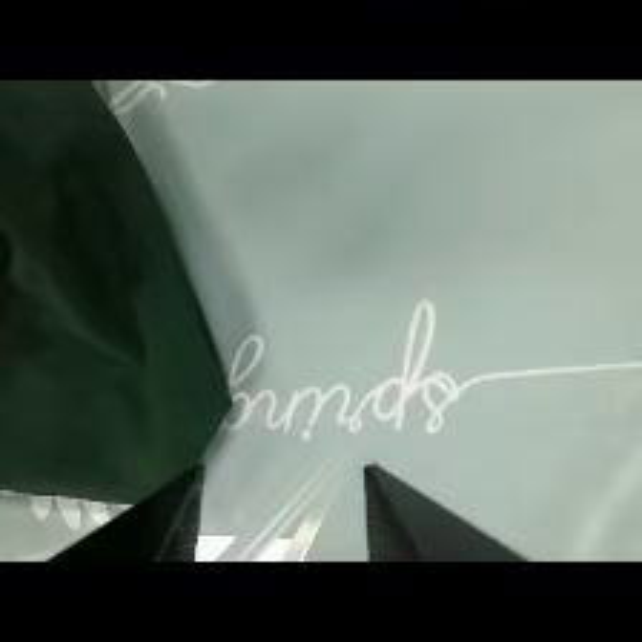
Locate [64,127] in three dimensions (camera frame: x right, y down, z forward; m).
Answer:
(-0.082, -0.088, 0.253)

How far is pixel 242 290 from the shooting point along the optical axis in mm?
254

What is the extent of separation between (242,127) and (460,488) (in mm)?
152

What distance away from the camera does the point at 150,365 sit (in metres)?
0.272

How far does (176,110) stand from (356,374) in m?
0.117

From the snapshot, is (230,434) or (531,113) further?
(230,434)

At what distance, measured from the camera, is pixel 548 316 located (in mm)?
208

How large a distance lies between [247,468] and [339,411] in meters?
0.053

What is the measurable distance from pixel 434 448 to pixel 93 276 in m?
0.150

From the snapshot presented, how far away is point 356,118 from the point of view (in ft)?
0.701

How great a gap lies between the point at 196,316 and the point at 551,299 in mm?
133

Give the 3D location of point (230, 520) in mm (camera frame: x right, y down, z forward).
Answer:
(-21, 73, 294)

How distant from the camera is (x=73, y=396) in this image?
28.1 cm

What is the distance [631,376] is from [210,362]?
0.497 ft

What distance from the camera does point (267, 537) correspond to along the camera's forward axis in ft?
0.943

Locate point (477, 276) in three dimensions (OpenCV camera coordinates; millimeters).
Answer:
(65, -26, 214)

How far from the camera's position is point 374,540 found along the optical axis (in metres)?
0.183

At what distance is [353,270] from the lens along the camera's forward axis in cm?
23.2

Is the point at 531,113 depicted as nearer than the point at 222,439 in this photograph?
Yes

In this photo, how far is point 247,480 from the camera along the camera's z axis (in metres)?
0.282
